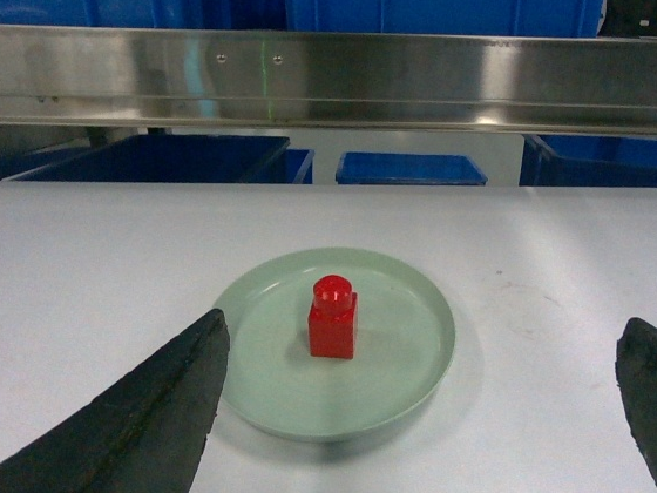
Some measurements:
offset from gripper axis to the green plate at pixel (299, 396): left 6.1 cm and down 18.1 cm
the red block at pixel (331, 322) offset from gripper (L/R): left 4.2 cm
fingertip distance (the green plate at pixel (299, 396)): 23.2 cm
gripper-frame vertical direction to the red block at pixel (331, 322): down
